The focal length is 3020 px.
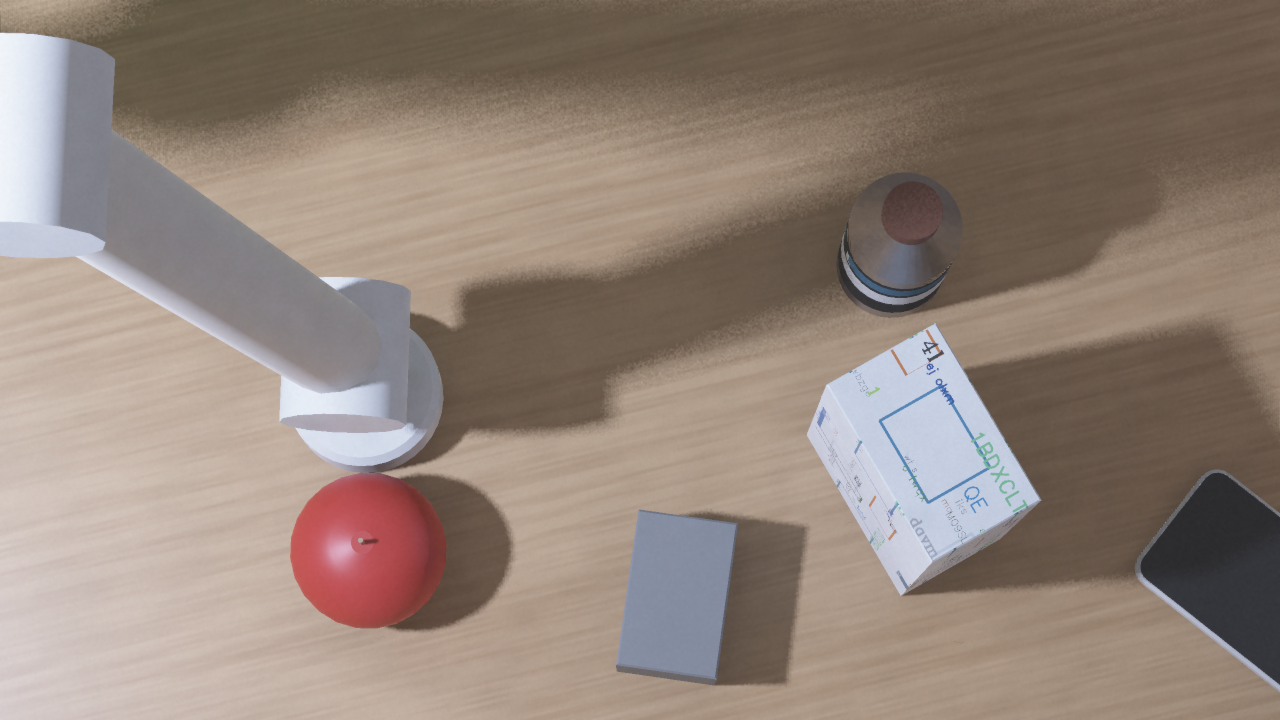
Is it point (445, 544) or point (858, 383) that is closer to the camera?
point (858, 383)

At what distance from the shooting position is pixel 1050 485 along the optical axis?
5.340 feet

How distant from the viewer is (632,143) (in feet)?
5.444

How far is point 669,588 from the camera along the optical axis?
1.568 m

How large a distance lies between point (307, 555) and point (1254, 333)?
0.525 m

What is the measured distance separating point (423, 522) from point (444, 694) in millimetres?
105

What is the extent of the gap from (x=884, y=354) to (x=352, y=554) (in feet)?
0.965

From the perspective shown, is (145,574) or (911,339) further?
(145,574)

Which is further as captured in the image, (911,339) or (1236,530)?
(1236,530)

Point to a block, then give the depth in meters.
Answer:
(676, 597), 1.567 meters

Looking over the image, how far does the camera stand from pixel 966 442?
1464mm

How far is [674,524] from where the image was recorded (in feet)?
5.164

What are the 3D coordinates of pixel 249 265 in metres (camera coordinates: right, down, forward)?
(-0.165, -0.040, 1.274)

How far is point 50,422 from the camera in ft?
5.352

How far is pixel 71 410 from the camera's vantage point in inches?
64.27

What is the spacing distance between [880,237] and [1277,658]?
0.316 m

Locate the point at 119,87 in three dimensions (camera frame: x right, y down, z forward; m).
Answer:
(-0.286, -0.150, 1.664)

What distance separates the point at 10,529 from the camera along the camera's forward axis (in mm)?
1621
